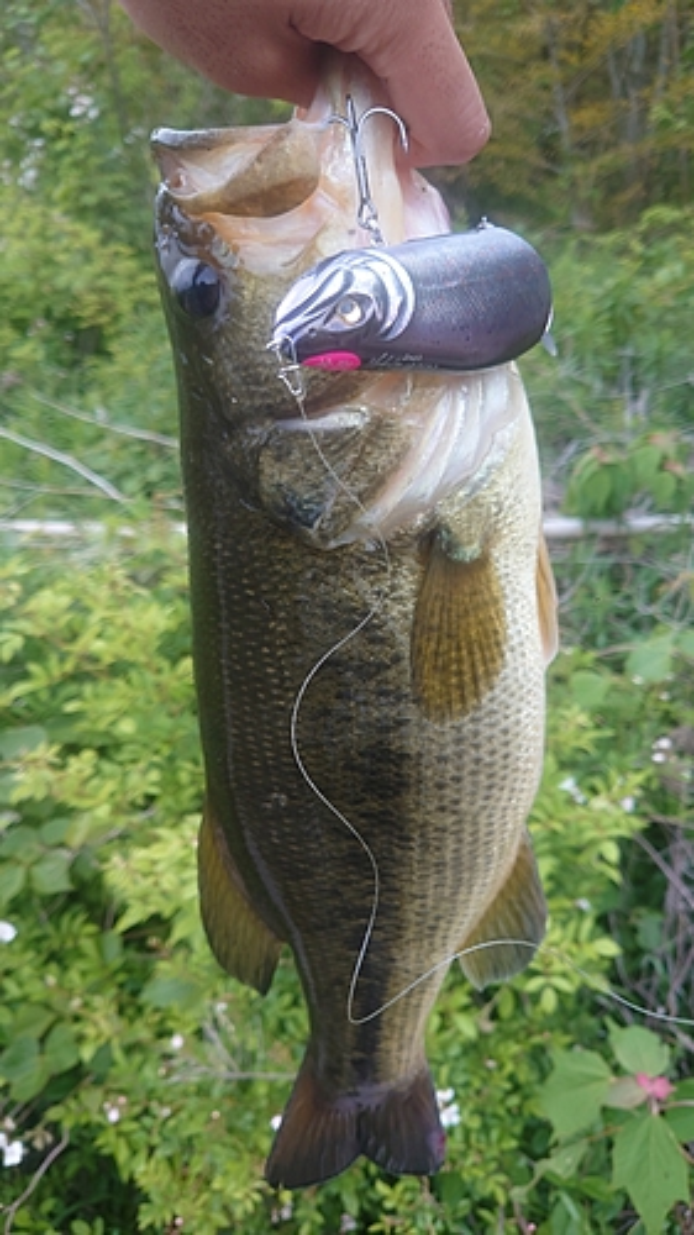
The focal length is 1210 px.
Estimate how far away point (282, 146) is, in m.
0.369
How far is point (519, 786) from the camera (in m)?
0.462
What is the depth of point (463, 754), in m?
0.442
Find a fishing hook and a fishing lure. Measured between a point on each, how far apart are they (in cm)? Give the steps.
Fishing hook: at (361, 166), depth ≈ 37.0 cm
Fishing lure: at (418, 305), depth ≈ 34.0 cm
Offset in the image plane ≈ 5.2 cm
Depth offset = 37.0 - 34.0 = 3.0 cm
Straight-line distance = √(offset in the image plane² + depth offset²) = √(5.2² + 3.0²) = 6.0 cm
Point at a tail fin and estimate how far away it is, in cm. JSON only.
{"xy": [356, 1132], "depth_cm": 51.0}
